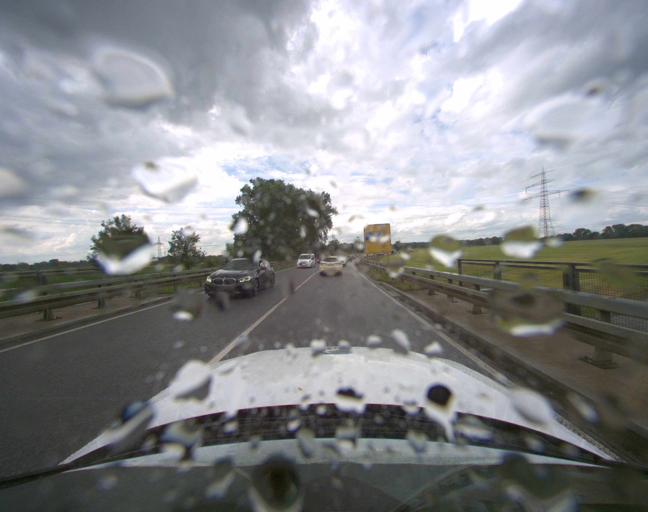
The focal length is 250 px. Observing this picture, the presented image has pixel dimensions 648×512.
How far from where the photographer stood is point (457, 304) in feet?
21.6

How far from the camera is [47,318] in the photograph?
6296 millimetres

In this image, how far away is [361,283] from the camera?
44.0ft

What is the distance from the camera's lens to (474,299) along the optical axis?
17.1 feet

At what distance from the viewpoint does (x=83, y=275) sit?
7924mm

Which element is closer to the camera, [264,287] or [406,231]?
[264,287]

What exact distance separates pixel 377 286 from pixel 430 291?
142 inches

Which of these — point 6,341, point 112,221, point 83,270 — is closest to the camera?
point 6,341

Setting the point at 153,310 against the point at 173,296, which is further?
the point at 173,296

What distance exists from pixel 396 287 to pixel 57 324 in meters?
10.4

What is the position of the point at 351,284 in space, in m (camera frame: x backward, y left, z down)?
(-12.57, -1.42, 1.45)

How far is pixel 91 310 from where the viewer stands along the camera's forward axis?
22.9ft

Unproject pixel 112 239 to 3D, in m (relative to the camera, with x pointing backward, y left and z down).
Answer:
(-30.60, 25.68, -2.04)

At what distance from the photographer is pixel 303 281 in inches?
575

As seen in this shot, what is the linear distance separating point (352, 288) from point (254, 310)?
5473mm

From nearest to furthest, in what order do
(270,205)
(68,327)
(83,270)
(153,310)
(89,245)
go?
(68,327), (153,310), (83,270), (89,245), (270,205)

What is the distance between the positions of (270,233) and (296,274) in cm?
5591

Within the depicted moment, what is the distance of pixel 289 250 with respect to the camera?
67957mm

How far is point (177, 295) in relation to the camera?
31.7 feet

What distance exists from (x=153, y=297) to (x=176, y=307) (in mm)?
2424

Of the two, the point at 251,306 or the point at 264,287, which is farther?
the point at 264,287

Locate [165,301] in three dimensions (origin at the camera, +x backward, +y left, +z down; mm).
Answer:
(-8453, 5300, 1526)

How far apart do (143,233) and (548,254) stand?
10625 cm
